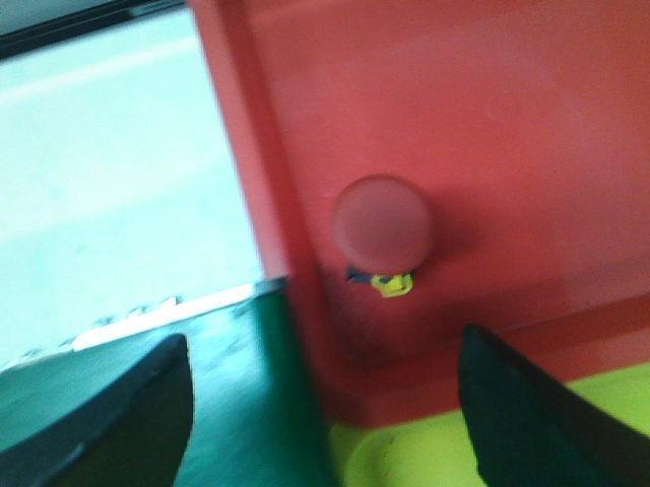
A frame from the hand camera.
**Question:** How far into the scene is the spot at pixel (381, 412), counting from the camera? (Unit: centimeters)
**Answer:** about 21.1 centimeters

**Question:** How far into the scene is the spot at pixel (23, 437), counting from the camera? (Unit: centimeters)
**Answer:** about 18.2 centimeters

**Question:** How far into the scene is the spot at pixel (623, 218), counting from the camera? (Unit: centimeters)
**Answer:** about 24.1 centimeters

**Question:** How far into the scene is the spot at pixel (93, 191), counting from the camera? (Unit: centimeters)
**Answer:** about 26.8 centimeters

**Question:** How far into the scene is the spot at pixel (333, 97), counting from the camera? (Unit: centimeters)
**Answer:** about 26.4 centimeters

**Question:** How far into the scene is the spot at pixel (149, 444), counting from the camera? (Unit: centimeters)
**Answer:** about 8.8 centimeters

